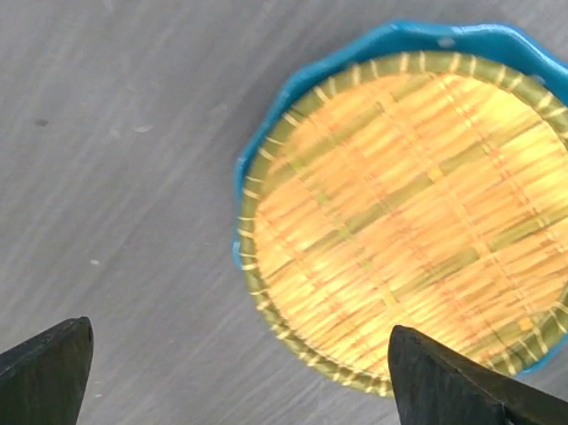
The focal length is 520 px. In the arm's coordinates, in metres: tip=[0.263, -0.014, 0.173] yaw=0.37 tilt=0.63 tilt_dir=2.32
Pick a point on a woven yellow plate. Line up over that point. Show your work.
Woven yellow plate: at (426, 214)
Spot straight below the gripper: (311, 232)
Error right in the image ≈ 0.058 m
Error up in the image ≈ 0.012 m
Image right, in the arm's axes = (cos(yaw), sin(yaw)) = (cos(0.37), sin(0.37)) = (0.932, 0.362)
Image up, in the arm's axes = (-sin(yaw), cos(yaw)) = (-0.362, 0.932)
Move = error right · image right + error up · image up = 0.058 · (0.932, 0.362) + 0.012 · (-0.362, 0.932) = (0.050, 0.032) m
Goal = tip + move = (0.263, -0.014) + (0.050, 0.032) = (0.313, 0.018) m
Distance to move = √(0.050² + 0.032²) = 0.059 m
Lined up before the move (within 0.02 m)? 0.059 ≥ 0.02, so no
